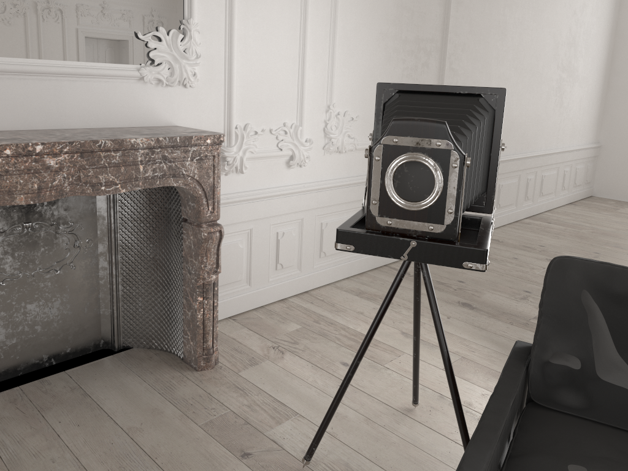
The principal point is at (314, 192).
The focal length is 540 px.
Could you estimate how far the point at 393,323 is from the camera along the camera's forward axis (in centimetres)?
352

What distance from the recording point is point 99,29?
2619 mm

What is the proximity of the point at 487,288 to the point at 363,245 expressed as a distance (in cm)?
269

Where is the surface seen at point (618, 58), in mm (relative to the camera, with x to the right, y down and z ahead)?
(4406, -1933, 7845)

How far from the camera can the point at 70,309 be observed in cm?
287

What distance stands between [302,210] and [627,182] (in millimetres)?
6254

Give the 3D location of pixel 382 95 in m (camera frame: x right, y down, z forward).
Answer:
(0.28, -0.40, 2.22)

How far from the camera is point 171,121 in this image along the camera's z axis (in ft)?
9.76

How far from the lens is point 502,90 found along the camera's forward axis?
2060mm

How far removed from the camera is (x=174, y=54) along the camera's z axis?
288 cm

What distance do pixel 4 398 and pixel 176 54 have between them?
6.18ft

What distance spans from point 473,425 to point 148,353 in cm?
173

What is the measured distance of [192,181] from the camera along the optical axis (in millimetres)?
2595

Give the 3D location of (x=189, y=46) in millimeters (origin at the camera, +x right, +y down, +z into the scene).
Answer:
(-674, -788, 2944)

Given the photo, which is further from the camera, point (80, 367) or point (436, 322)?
point (80, 367)

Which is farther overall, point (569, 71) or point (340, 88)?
point (569, 71)

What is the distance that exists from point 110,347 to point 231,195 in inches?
43.1

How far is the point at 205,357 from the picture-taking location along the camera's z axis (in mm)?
2842

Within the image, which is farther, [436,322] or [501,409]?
[436,322]

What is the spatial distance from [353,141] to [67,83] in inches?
82.3

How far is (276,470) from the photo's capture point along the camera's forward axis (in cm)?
215

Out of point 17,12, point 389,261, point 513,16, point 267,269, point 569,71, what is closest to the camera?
point 17,12

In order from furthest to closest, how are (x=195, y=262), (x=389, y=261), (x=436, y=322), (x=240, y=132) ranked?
(x=389, y=261), (x=240, y=132), (x=195, y=262), (x=436, y=322)
